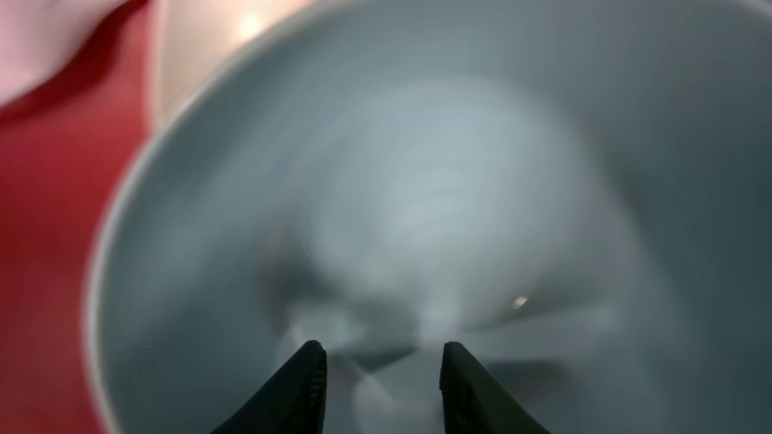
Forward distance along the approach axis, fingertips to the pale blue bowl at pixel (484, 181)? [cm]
The pale blue bowl at pixel (484, 181) is 2.3 cm ahead.
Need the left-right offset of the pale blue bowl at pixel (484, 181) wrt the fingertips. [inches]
1.0 in to the right, approximately.
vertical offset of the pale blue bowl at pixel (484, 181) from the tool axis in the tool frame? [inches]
The up/down move of the end effector in its own frame that lines it up with the pale blue bowl at pixel (484, 181) is 1.5 in up.
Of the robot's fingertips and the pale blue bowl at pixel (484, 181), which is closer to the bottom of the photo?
The robot's fingertips are nearer the bottom of the photo than the pale blue bowl at pixel (484, 181).
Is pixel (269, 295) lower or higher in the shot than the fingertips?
Pixel (269, 295) is higher in the shot.
